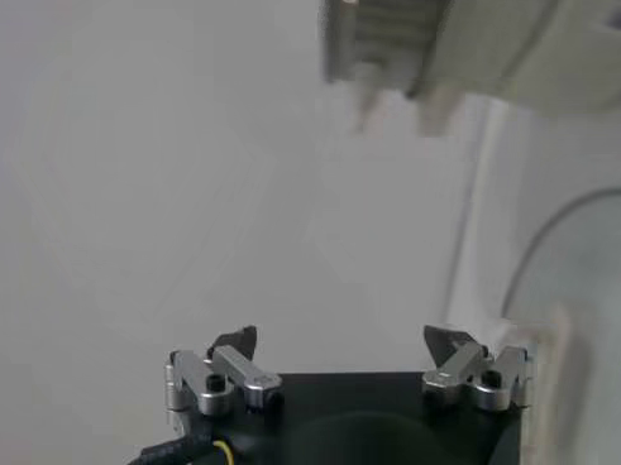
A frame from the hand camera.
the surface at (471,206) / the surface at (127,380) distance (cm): 63.0
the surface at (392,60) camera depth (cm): 27.7
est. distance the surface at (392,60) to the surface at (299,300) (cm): 45.3
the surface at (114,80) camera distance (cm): 64.7
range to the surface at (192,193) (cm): 65.7
